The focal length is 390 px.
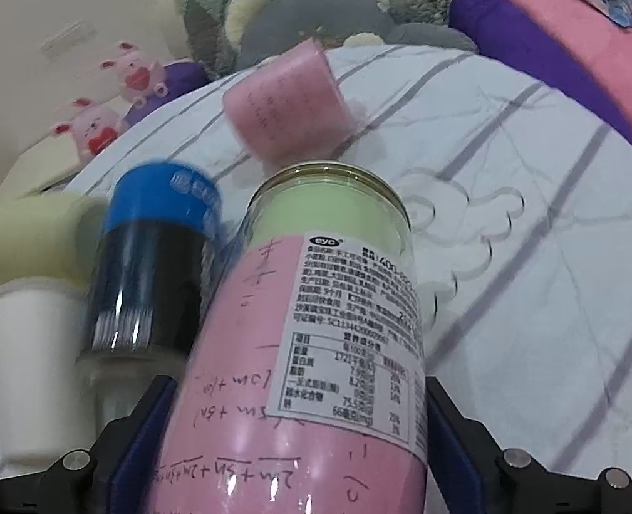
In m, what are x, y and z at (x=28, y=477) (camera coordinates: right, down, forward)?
(-0.065, 0.049, 0.059)

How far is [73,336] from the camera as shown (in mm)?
164

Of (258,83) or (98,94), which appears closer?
(258,83)

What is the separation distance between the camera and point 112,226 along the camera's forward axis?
0.541 feet

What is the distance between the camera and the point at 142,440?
0.08 meters

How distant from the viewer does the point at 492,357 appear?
137mm

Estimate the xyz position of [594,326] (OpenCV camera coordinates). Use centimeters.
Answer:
(11.6, 2.6, 12.8)

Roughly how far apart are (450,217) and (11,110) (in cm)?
175.4

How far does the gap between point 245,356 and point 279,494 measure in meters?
0.03

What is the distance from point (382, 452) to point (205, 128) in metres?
0.29

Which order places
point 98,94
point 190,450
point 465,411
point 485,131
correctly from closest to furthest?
point 190,450 → point 465,411 → point 485,131 → point 98,94

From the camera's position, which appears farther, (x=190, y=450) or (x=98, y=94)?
(x=98, y=94)

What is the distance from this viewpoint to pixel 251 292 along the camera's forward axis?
98mm

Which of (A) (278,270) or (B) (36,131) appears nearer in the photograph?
(A) (278,270)

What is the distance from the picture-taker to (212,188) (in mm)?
200

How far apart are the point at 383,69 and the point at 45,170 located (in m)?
1.30

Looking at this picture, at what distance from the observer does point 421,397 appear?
93mm

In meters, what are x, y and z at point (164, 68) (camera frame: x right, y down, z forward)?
(-0.344, -0.445, 0.775)

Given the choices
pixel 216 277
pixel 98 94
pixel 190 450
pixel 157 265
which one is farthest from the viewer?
pixel 98 94

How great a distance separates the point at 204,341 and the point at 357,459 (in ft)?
0.16

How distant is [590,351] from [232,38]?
862 mm

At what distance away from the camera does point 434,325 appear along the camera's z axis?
6.05 inches

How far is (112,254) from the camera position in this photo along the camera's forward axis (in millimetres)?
152
